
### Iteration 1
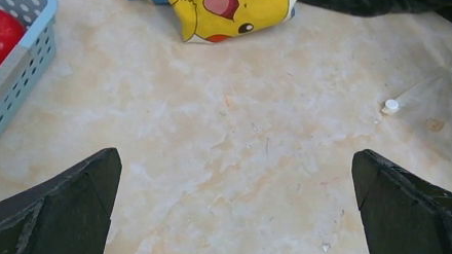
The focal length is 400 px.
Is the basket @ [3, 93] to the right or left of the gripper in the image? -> Left

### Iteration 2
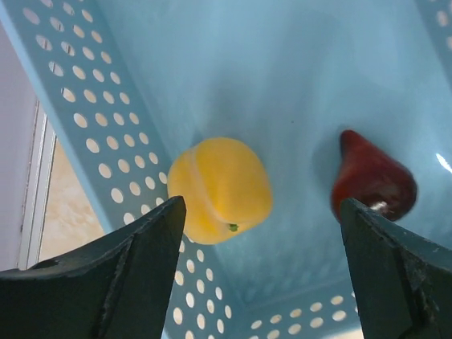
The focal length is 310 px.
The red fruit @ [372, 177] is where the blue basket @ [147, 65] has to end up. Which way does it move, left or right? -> Right
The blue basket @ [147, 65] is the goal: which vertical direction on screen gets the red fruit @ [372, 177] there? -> Up
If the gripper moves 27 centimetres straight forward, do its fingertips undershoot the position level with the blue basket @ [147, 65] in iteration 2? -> No
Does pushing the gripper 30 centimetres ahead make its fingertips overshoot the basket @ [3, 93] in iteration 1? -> Yes
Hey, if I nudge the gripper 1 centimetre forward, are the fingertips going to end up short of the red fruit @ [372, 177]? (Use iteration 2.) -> Yes
